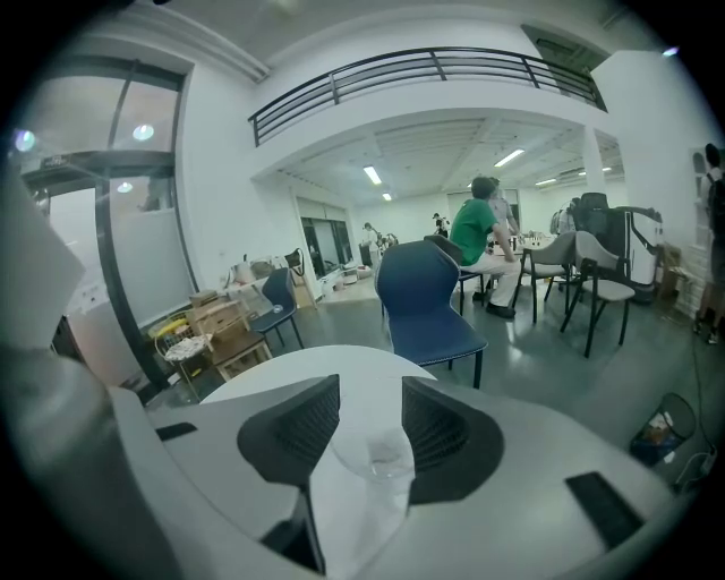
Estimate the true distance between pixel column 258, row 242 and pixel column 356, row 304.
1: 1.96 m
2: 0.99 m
1
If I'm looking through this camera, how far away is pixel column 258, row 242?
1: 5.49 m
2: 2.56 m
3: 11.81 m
2
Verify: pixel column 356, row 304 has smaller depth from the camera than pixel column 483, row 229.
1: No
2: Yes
1
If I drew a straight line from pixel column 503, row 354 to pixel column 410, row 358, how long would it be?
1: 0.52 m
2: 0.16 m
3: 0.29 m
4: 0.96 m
4
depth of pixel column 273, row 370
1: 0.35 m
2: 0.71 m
1
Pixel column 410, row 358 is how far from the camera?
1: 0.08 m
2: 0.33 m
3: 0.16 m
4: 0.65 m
4
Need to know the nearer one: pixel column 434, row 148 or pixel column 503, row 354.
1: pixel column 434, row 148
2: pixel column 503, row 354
2
